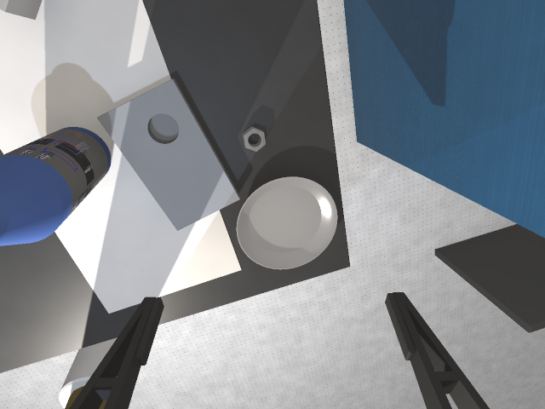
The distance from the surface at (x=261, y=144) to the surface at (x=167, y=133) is 11 cm.
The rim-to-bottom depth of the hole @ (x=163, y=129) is 2 cm.
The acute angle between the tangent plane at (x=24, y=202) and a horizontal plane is 63 deg.
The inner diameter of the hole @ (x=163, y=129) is 3 cm.
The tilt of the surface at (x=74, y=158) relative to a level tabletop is 90 deg.
